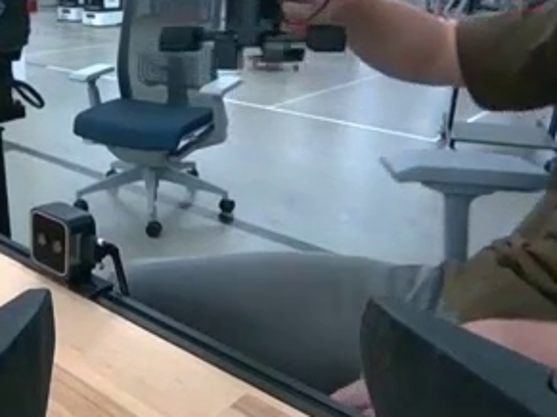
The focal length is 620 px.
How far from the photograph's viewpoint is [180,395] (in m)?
0.350

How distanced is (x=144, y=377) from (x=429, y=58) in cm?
45.3

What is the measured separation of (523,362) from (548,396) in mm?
10

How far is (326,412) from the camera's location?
35.2cm

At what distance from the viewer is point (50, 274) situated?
463 millimetres

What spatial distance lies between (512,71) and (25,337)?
24.91 inches

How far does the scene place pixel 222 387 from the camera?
14.18 inches

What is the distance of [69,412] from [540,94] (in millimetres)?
530

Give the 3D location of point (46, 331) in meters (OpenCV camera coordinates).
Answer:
(-0.037, 0.020, 0.094)

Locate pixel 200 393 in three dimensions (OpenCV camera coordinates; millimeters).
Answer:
(-46, 106, 354)

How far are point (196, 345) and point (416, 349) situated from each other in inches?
12.66

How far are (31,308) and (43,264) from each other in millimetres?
400

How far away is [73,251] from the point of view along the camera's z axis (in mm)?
440

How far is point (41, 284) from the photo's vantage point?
449 mm

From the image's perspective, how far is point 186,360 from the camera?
37.9 centimetres

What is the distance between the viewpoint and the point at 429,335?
3.58 inches

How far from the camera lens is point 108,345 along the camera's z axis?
385 mm

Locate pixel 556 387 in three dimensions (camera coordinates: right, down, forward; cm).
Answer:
(3.0, 2.0, 7.7)
